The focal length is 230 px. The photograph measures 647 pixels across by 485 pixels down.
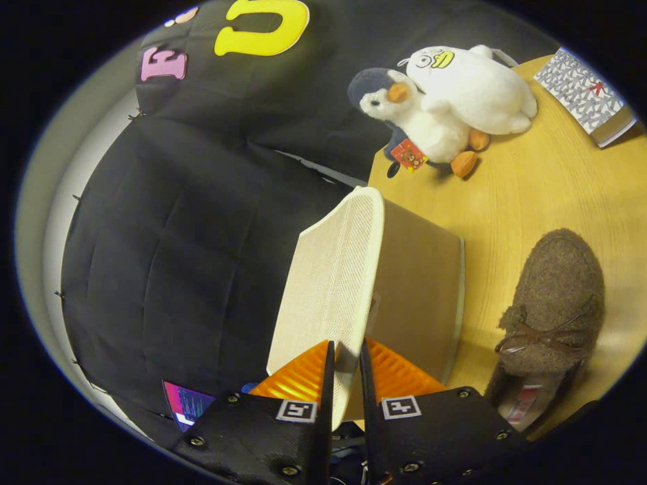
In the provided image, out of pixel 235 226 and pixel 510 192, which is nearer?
pixel 510 192

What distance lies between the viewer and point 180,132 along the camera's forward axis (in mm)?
845

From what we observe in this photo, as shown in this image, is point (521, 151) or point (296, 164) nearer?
point (521, 151)

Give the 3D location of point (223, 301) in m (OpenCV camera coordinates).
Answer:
(-0.423, 0.276, 0.852)

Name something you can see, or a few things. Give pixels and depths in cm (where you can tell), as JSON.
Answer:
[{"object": "patterned grey book", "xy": [586, 96]}, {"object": "white duck", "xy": [479, 90]}, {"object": "wooden table", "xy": [551, 193]}, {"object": "penguin", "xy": [411, 117], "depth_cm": 25.3}, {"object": "brown fuzzy shoe", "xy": [551, 302]}]

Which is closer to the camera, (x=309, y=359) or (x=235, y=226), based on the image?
(x=309, y=359)

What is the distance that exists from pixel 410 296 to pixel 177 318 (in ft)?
3.197

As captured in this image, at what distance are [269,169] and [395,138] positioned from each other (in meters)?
0.782

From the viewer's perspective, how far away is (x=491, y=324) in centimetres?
18.7

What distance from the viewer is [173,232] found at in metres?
0.820

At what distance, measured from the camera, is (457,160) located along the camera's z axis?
273 mm

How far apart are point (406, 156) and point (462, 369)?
346 mm

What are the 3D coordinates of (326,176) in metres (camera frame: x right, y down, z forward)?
(0.012, -0.380, 1.083)

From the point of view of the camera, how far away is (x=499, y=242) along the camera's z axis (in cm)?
21.4

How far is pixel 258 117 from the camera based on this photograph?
2.466 ft

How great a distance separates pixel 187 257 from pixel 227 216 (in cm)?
26.5

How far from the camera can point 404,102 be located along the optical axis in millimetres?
233

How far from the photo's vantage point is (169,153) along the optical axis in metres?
0.829
